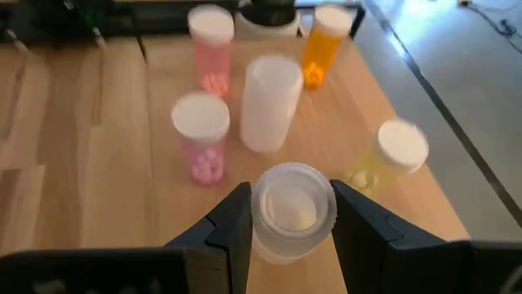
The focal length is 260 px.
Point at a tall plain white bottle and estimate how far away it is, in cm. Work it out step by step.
Pixel: (267, 101)
Endpoints: (242, 99), (296, 107)
Apparent size = √((296 − 242)² + (107 − 99)²) = 55 px
True size ≈ 3.2 cm
Depth = focal length × true size / apparent size = 260 × 3.2 / 55 = 15.1 cm
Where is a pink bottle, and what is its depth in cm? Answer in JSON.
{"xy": [201, 134], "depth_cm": 11.9}
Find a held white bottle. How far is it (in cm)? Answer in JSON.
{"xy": [293, 207], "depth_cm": 9.6}
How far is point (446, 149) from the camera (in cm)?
153.4
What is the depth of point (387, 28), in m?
2.101
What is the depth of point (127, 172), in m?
0.319
